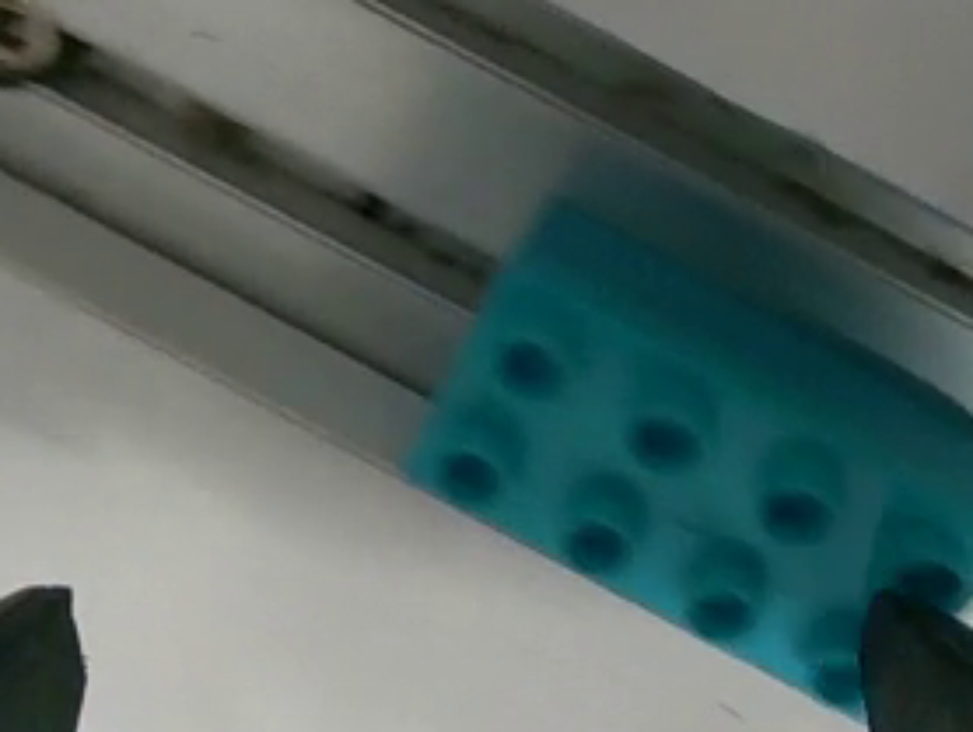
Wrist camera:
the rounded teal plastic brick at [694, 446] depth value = 145 millimeters.
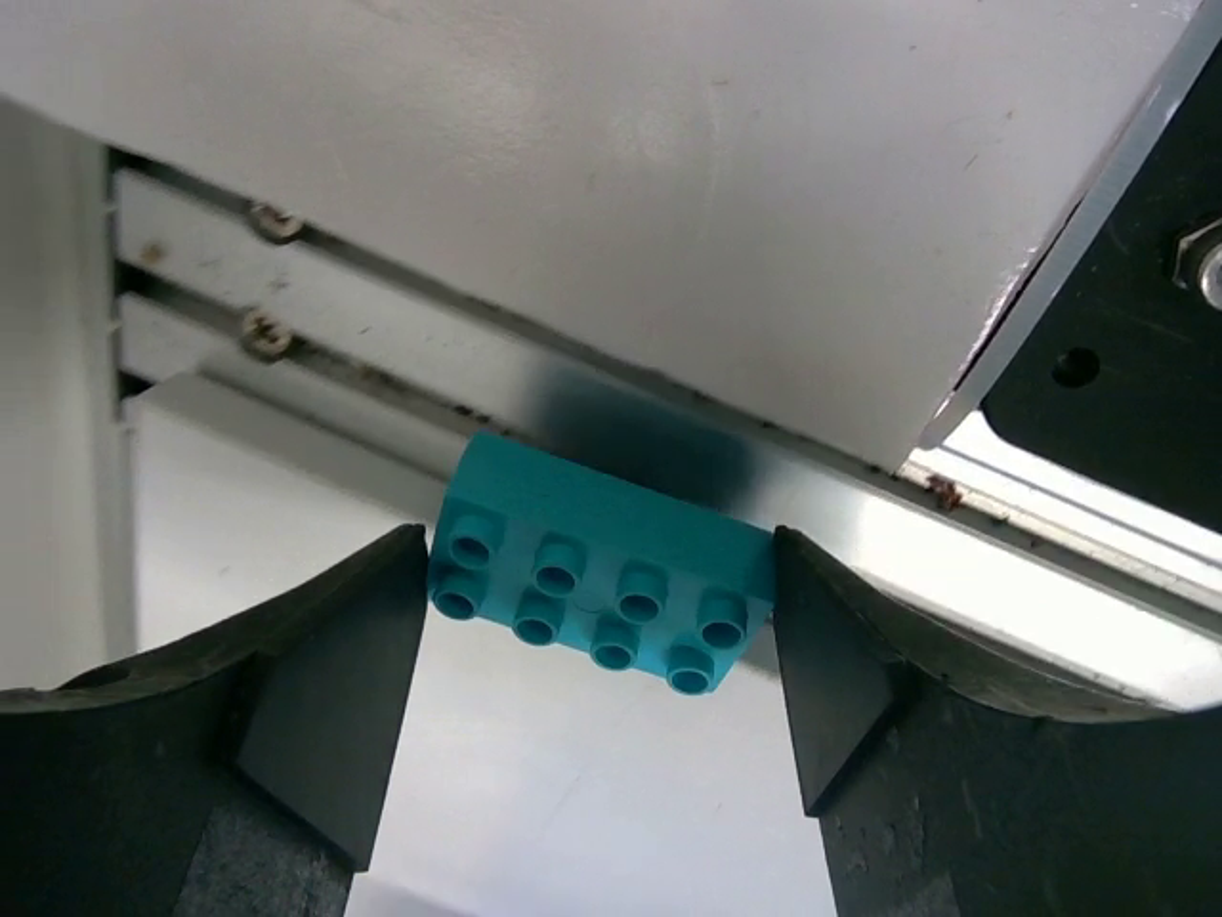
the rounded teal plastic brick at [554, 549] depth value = 131 millimeters.
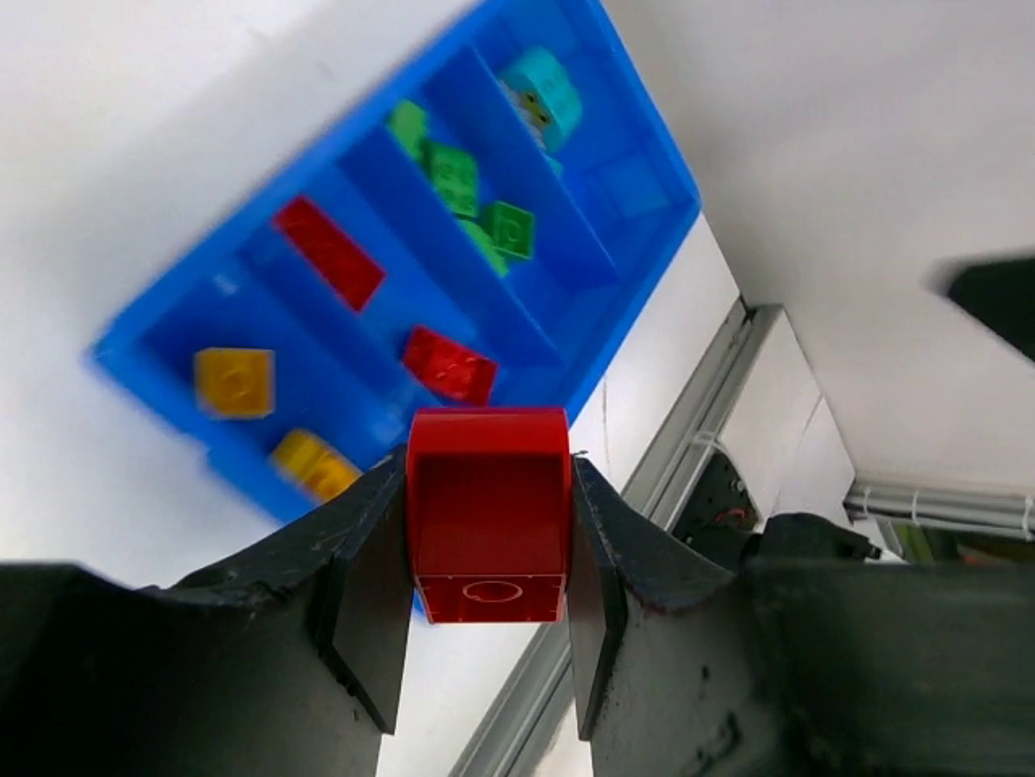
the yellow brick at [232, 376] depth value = 302 millimeters.
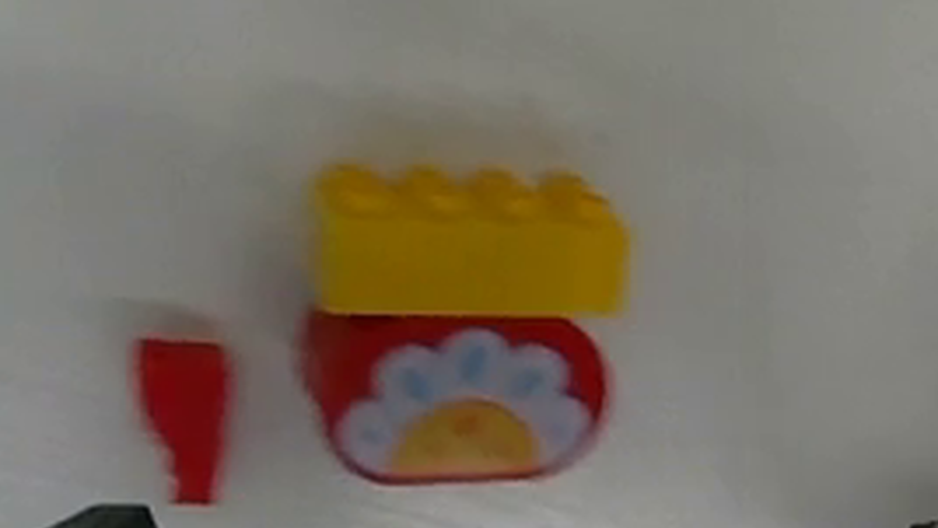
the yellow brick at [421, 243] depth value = 274 millimeters.
